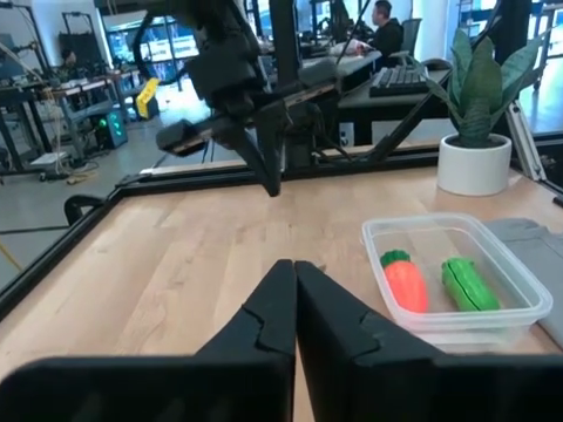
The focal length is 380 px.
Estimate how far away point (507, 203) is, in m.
0.536
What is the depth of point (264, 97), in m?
0.344
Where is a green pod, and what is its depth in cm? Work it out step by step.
Pixel: (472, 294)
Edge pixels: (452, 298), (481, 279)
Apparent size = √((481 - 452)² + (298 - 279)²) = 35 px
Real size ≈ 3.1 cm
Depth = focal length · real size / apparent size = 380 · 3.1 / 35 = 33.7 cm
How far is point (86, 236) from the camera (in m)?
0.622
